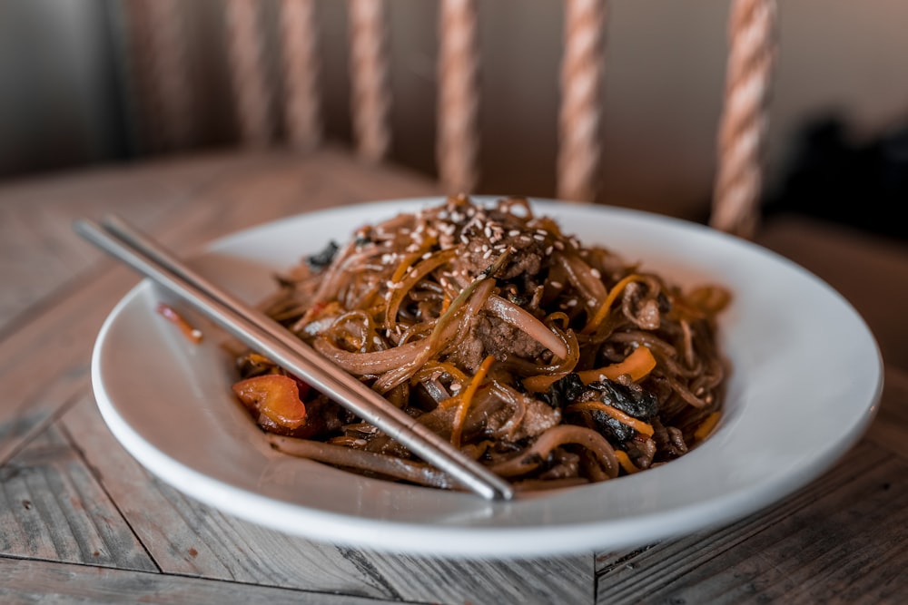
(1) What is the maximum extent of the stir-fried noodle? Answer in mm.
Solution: 168 millimetres
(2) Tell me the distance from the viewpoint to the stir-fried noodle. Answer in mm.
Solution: 422 millimetres
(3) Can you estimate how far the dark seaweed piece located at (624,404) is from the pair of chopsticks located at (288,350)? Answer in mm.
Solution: 114 millimetres
